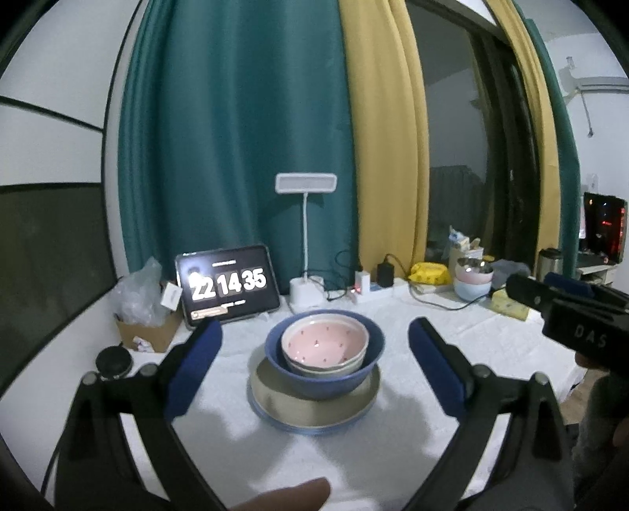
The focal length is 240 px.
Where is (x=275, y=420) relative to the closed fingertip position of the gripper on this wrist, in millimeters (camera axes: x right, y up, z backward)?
(-46, -175, -119)

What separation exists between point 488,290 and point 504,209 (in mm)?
831

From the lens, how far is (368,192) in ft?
2.119

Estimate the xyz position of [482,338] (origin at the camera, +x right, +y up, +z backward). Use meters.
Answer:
(0.372, -0.185, -0.408)

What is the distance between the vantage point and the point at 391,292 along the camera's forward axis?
0.676m

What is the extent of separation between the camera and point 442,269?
68.3 cm

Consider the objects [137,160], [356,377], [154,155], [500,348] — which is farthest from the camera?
[154,155]

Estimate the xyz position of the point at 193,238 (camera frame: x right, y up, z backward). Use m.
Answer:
(-0.321, 0.043, -0.593)

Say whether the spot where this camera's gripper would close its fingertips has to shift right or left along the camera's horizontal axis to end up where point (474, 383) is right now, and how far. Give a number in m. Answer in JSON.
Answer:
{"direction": "right", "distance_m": 0.057}

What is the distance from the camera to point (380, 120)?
22.67 inches

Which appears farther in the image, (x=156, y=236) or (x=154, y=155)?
(x=156, y=236)

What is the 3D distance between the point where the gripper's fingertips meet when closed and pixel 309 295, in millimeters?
508

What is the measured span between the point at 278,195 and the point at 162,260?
15.45 inches

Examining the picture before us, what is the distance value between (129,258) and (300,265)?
471mm

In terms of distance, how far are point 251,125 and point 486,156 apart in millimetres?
1412

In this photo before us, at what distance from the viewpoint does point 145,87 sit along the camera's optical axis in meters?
0.418

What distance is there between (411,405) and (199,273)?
52.2 cm

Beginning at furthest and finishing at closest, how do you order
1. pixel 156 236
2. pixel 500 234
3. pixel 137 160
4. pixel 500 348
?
pixel 500 234 → pixel 156 236 → pixel 137 160 → pixel 500 348

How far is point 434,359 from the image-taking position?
0.082m

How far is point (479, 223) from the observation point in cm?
134.9

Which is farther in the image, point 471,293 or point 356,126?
point 356,126

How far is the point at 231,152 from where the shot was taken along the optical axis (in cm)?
57.9

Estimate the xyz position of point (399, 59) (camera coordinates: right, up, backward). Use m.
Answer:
(0.252, 0.563, -0.496)

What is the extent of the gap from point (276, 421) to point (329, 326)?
0.174 metres

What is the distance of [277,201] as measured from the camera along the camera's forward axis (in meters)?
0.627

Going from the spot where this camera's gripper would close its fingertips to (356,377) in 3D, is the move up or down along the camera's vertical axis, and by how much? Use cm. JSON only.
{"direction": "down", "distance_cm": 11.2}

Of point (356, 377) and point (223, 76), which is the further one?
point (223, 76)
